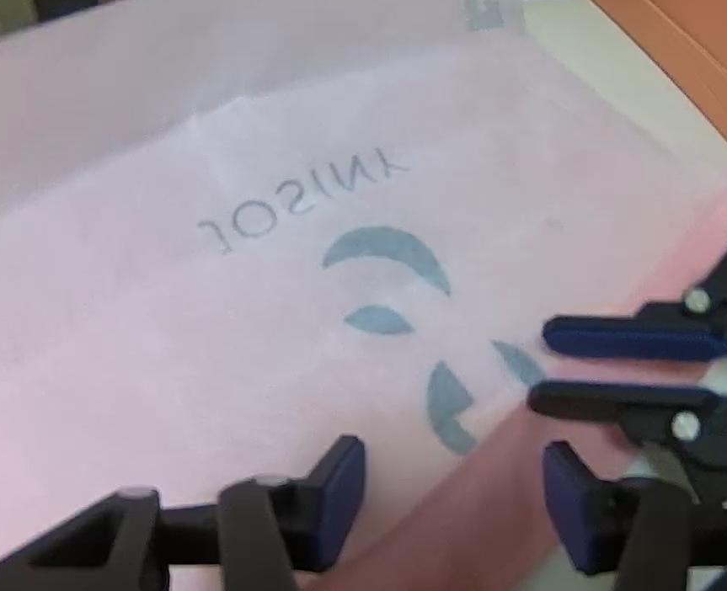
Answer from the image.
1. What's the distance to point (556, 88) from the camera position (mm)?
Around 309 mm.
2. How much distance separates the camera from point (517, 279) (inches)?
Depth: 8.8 in.
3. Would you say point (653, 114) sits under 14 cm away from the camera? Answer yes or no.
no
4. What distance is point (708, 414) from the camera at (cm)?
Its depth is about 13.7 cm.
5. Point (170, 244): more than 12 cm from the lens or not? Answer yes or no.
yes
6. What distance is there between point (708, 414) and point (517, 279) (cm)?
Straight line: 9.8 cm.
